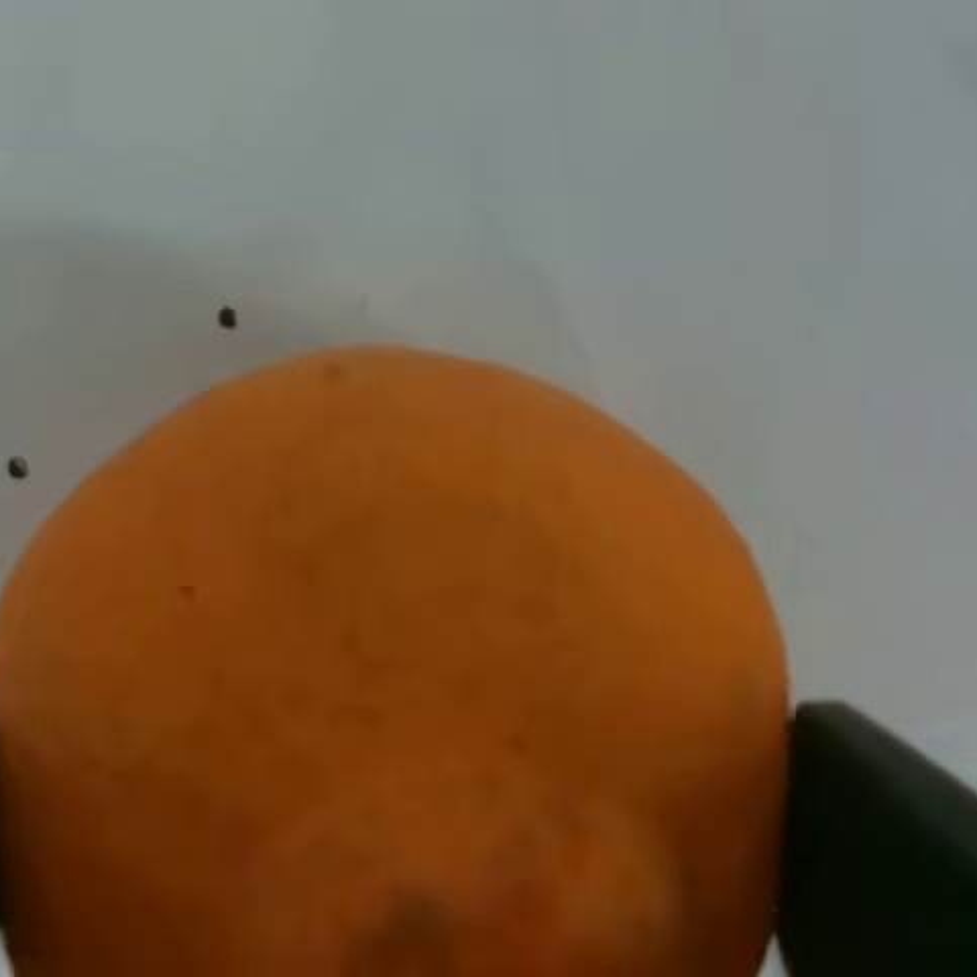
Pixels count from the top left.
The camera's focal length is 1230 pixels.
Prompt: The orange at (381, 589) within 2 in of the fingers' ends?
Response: yes

